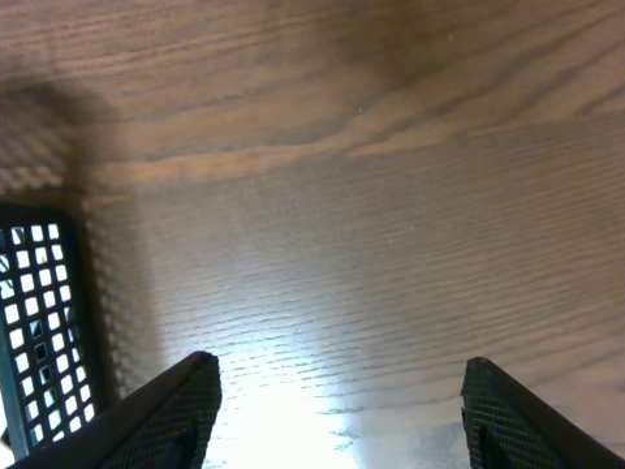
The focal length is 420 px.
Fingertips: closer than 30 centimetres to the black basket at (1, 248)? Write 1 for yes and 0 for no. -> 1
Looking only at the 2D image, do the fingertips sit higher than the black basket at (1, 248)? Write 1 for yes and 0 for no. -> 0
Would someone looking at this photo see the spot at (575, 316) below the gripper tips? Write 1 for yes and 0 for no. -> 0
